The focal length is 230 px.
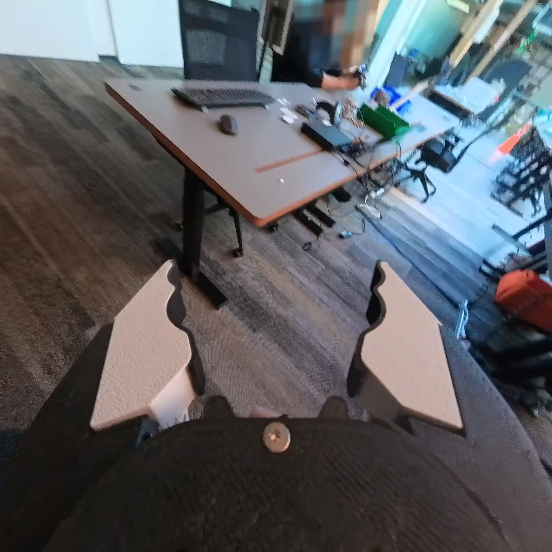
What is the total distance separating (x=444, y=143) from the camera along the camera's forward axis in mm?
2589

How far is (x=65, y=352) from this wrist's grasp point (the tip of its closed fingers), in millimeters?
1207

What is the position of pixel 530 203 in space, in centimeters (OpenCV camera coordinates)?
(469.4, -132.8, 427.0)

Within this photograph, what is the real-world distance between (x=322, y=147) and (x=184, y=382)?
1137 mm

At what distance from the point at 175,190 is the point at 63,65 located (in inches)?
75.64

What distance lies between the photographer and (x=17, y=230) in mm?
1160

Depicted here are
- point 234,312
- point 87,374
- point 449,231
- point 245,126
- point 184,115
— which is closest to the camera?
point 87,374

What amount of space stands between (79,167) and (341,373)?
2078 millimetres

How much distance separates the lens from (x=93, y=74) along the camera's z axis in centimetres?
223.7

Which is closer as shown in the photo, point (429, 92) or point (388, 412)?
point (388, 412)

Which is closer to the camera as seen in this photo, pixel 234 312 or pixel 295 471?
pixel 295 471

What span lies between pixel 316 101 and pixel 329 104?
0.17 metres

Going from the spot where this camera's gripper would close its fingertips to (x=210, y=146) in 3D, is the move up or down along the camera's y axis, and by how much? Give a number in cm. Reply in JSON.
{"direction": "up", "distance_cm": 40.2}

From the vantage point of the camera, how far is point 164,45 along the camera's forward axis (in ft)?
8.95

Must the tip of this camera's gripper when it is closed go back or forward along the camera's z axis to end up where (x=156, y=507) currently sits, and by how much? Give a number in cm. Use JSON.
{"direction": "back", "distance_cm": 11.2}

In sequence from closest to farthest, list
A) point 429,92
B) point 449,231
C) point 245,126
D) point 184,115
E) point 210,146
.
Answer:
point 210,146 → point 184,115 → point 245,126 → point 449,231 → point 429,92

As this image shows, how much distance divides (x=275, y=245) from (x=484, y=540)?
5.407 ft

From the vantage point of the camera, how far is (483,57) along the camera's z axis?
4590mm

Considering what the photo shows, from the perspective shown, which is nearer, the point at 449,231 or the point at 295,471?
the point at 295,471

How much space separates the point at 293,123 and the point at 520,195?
450.1cm

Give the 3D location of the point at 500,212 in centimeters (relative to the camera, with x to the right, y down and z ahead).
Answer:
(341.7, -96.5, 352.6)

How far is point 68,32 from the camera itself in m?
2.15

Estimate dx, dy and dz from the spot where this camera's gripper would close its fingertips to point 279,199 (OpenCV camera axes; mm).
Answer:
(10, -214, 543)

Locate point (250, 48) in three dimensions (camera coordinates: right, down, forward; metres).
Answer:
(-0.125, -1.127, 1.148)

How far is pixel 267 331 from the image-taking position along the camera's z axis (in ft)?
4.16

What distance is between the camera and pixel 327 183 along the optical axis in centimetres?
84.4

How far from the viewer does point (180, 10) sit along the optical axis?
870 millimetres
